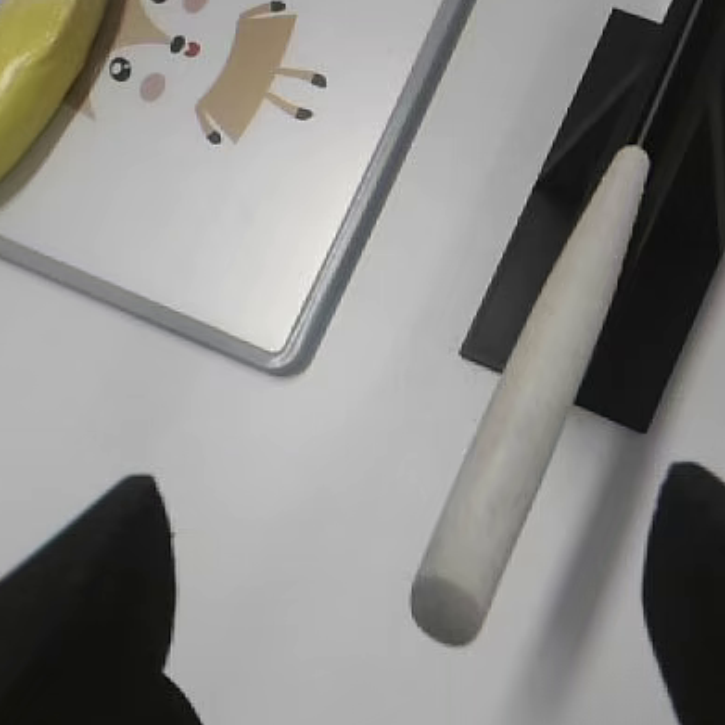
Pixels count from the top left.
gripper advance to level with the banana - 0.283 m
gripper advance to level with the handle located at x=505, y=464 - 0.082 m
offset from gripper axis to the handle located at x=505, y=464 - right 0.023 m, down 0.038 m
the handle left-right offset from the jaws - right 0.023 m
